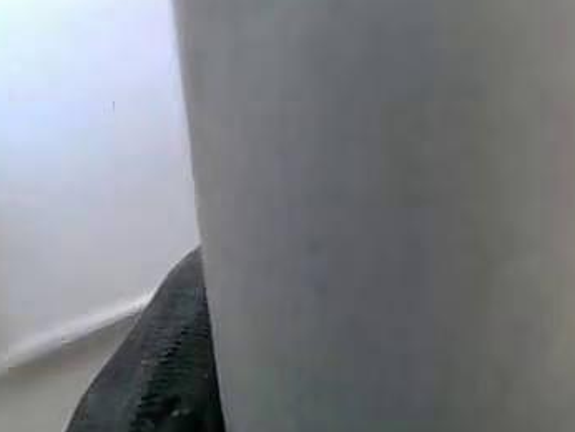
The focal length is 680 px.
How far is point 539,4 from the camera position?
5.1 cm

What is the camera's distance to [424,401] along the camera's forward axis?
0.053 metres

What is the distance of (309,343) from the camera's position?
0.054m

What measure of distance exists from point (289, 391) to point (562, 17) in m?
0.038

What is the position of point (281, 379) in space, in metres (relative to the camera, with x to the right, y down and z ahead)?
(0.000, 0.013, 0.057)

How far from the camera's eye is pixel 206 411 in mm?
63

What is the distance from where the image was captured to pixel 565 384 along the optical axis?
54mm

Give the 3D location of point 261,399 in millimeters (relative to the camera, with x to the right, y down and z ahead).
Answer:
(-2, 16, 59)

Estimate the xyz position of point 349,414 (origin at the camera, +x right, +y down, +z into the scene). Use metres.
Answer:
(0.005, 0.016, 0.055)

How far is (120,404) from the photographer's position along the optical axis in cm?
6.2

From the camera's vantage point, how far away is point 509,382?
5.3 centimetres

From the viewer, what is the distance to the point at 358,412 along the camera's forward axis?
5.5 centimetres

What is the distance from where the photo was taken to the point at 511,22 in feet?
0.171
